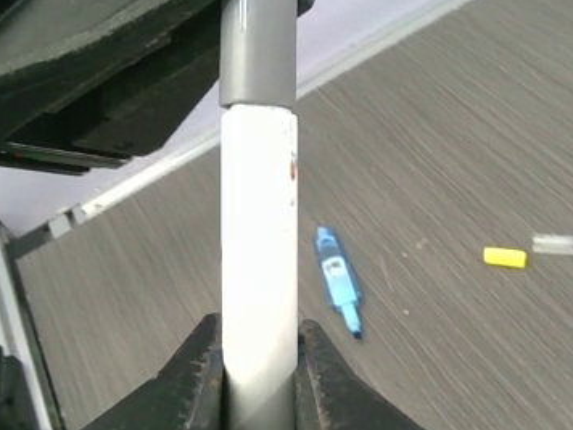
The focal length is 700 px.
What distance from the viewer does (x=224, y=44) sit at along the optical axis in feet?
0.365

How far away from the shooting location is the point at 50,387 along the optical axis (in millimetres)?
600

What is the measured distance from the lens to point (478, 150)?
2.083 feet

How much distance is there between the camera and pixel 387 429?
8.6 cm

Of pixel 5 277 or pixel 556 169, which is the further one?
pixel 5 277

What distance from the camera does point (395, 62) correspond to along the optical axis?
74.4 cm

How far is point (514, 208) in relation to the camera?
1.918 ft

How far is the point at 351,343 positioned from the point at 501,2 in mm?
432

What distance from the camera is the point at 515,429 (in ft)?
1.535

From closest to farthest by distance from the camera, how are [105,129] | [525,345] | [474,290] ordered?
[105,129]
[525,345]
[474,290]

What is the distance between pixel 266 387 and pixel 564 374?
17.06 inches

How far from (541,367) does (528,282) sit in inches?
2.87

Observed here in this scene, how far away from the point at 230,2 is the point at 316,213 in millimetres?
533

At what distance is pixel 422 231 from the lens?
59.6 cm

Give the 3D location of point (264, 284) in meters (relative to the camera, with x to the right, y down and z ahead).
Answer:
(-0.003, 0.011, 0.109)

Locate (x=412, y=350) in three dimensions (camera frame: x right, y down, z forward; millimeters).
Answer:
(96, 103, 527)

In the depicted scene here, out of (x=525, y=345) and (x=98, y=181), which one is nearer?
(x=525, y=345)

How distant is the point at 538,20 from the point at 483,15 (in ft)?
0.189

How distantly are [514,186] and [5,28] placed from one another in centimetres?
52.3

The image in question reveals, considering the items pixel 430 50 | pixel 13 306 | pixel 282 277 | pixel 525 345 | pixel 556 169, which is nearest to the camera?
pixel 282 277

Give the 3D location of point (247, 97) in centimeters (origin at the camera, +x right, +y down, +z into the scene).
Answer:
(-0.6, -1.8, 10.9)

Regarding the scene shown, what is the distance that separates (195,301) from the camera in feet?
2.012

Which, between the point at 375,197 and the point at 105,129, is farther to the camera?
the point at 375,197
